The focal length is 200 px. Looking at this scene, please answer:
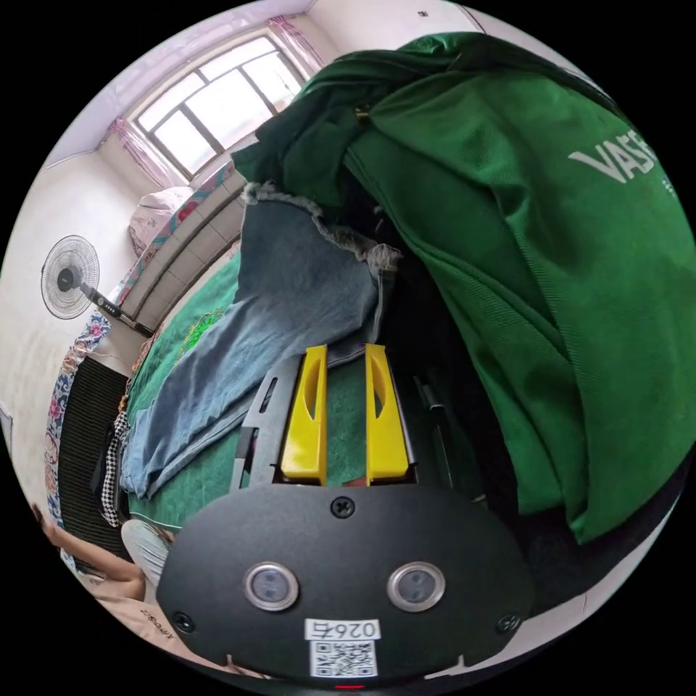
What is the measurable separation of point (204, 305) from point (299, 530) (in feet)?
2.344

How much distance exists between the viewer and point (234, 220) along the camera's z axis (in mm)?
1083

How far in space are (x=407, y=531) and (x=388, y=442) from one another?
3.3 centimetres

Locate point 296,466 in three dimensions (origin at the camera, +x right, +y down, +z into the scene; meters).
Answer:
(-0.019, 0.038, 0.061)

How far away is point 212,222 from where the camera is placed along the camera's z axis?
3.356ft

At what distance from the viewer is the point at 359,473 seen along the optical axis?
173 millimetres

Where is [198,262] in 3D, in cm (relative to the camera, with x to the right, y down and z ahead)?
(-113.0, -67.1, 117.2)

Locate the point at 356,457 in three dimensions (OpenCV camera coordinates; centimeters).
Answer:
(0.5, 9.9, 18.2)

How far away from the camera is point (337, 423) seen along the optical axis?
0.671 feet

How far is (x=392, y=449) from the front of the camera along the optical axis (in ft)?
0.219

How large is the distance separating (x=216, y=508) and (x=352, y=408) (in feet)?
0.556

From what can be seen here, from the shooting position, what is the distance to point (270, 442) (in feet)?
0.220

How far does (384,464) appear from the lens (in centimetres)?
6.2

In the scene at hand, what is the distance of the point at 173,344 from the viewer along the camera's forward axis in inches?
23.51

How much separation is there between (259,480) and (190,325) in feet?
2.360

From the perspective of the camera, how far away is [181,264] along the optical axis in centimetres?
111.2

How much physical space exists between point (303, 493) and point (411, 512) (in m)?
0.029
